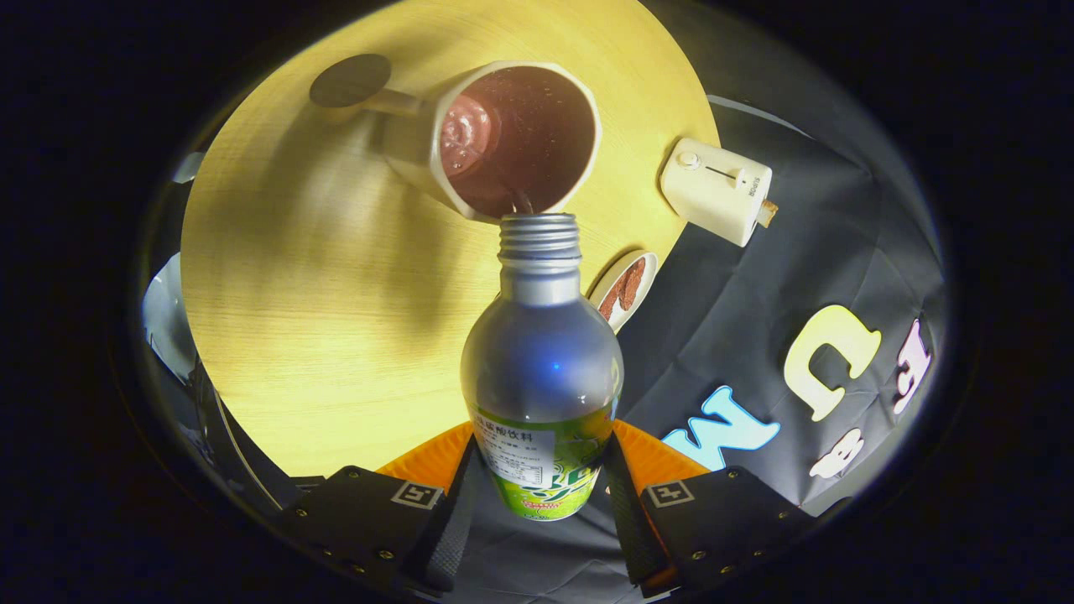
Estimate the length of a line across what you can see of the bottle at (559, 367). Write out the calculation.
Actual size: about 5.7 cm
Endpoints: (461, 367), (622, 367)
Size in pixels = 622 - 461 = 161 px
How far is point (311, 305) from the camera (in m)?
0.156
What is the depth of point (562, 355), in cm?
8.3
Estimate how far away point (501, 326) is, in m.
0.088
